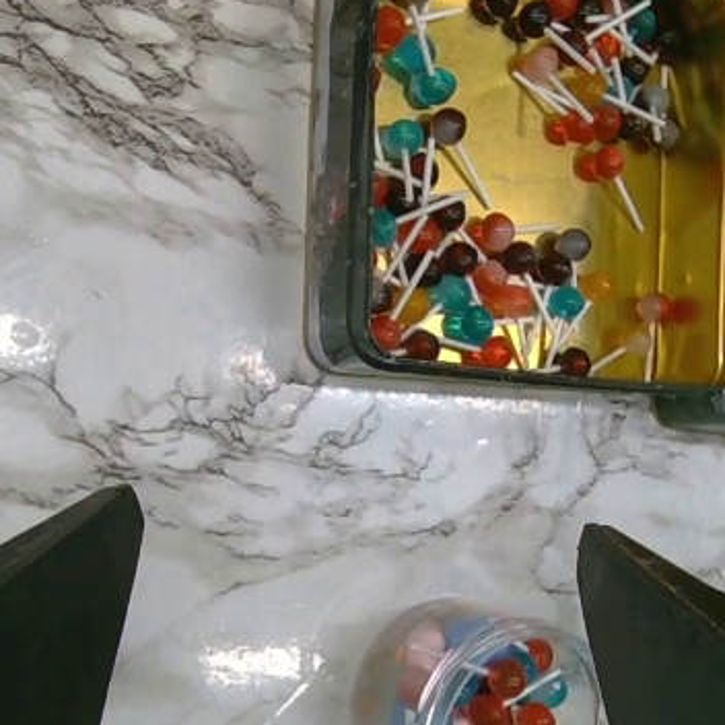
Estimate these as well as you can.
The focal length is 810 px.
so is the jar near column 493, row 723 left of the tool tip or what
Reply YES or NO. NO.
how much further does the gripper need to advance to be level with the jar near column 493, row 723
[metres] 0.029
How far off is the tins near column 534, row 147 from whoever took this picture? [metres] 0.339
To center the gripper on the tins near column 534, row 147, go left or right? right
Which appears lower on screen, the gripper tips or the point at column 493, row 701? The point at column 493, row 701.
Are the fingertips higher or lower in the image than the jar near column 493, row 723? Higher.
